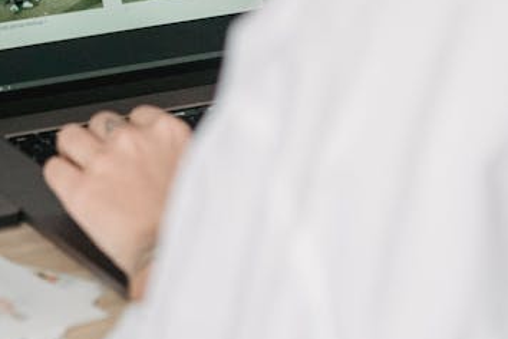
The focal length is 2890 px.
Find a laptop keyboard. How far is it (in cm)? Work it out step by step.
Pixel: (49, 135)
Edge pixels: (16, 147), (208, 107)
Span in pixels = √((208 − 16)² + (147 − 107)²) = 196 px
True span ≈ 11.0 cm
Depth = focal length × true span ÷ span in pixels = 2890 × 11.0 ÷ 196 = 162.2 cm
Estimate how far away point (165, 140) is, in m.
1.50
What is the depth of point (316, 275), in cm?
109.5
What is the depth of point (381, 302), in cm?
108.2
